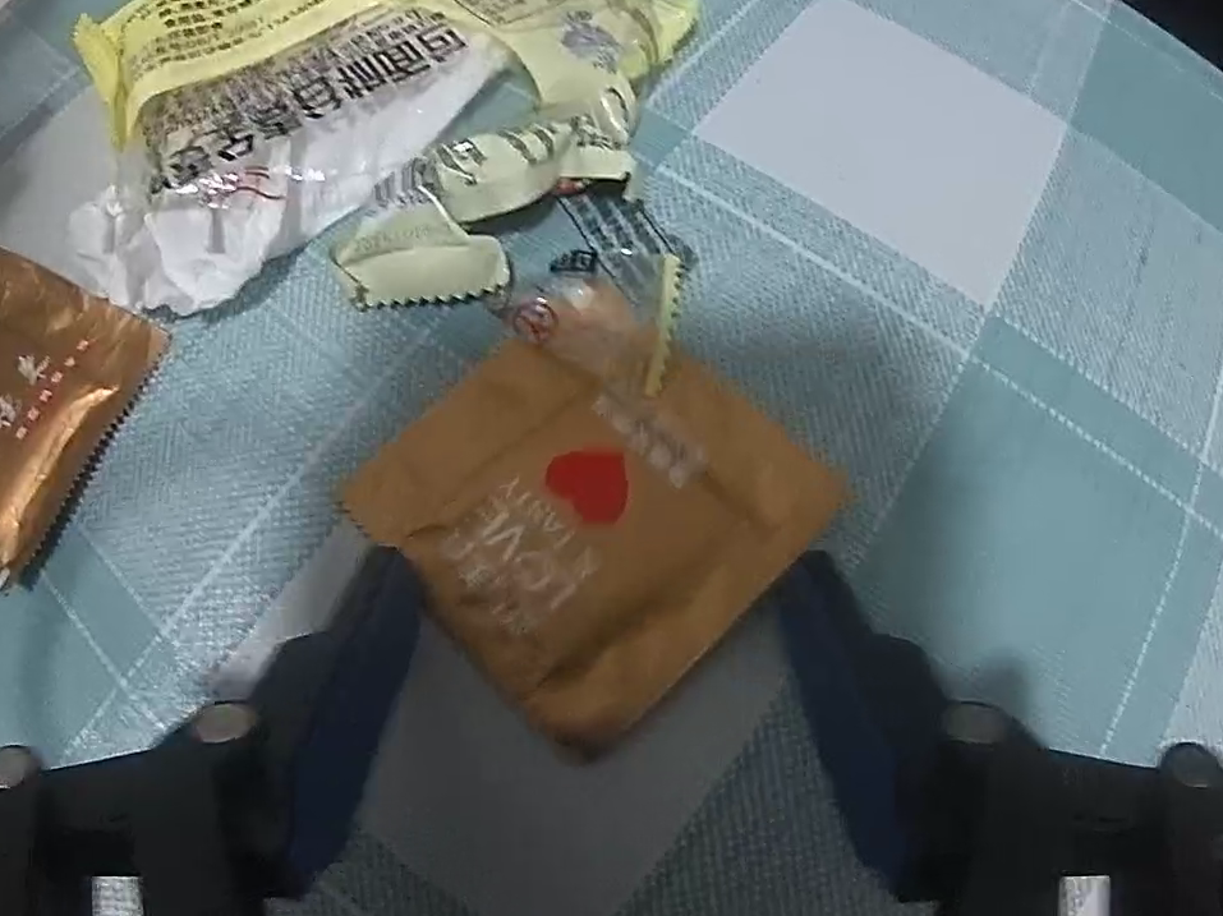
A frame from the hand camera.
Is a finger opening of 0.13 m wide enough for the brown heart-print packet located at x=594, y=515?
Yes.
If someone slid the bronze packet located at x=8, y=413 over to the big torn yellow bag located at x=378, y=17, would it travel up or down in the frame?
Up.
Relative to the big torn yellow bag located at x=378, y=17, which way is the bronze packet located at x=8, y=413 in the photo: right or left?
Left.
Looking from the big torn yellow bag located at x=378, y=17 in the image, is the brown heart-print packet located at x=594, y=515 up or down?
Down.
Given the brown heart-print packet located at x=594, y=515, is the bronze packet located at x=8, y=413 left or right of it in the image?
Left.
